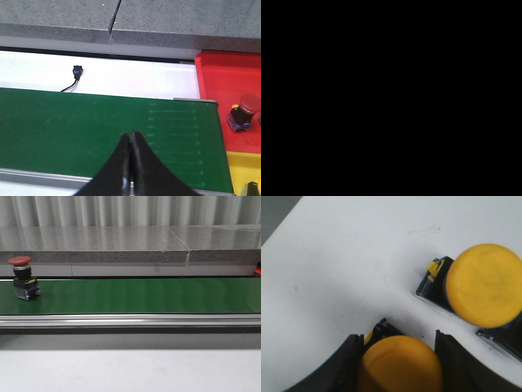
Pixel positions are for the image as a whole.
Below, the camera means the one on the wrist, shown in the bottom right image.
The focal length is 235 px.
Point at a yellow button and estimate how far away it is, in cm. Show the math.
Pixel: (400, 377)
Edge pixels: (357, 379), (442, 379)
Size in the image = 442 - 357 = 85 px
Physical size ~ 3.8 cm
Depth = focal length * physical size / size in the image = 235 * 3.8 / 85 = 10.5 cm
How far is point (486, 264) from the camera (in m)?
0.105
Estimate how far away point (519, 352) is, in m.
0.146
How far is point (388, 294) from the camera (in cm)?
17.5
